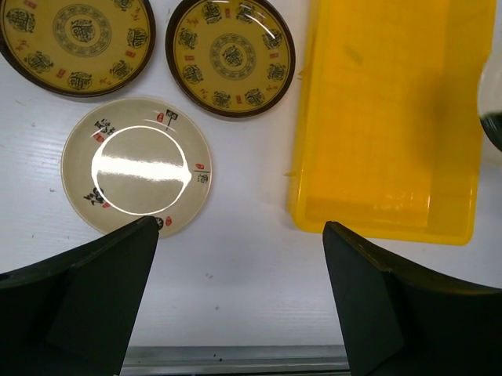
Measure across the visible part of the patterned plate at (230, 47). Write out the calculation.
Real size ≈ 14.9 cm
Edge pixels: (167, 58), (295, 58)
Size in the image = 295 - 167 = 128 px
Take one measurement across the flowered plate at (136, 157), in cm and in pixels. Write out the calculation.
Real size ≈ 15.1 cm
Edge pixels: (62, 161), (211, 171)
Size in the image = sqrt((211 - 62)^2 + (171 - 161)^2) = 149 px
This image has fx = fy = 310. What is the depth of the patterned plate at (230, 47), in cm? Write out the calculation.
Depth = focal length * real size / size in the image = 310 * 14.9 / 128 = 36.1 cm
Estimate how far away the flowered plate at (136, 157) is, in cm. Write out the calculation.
Depth = focal length * real size / size in the image = 310 * 15.1 / 149 = 31.4 cm
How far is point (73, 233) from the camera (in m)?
0.321
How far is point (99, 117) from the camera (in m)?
0.319
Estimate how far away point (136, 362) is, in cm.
33.9
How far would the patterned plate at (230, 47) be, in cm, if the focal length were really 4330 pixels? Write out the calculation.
Depth = focal length * real size / size in the image = 4330 * 14.9 / 128 = 504.0 cm
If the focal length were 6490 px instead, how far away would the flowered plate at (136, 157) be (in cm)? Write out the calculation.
Depth = focal length * real size / size in the image = 6490 * 15.1 / 149 = 657.7 cm
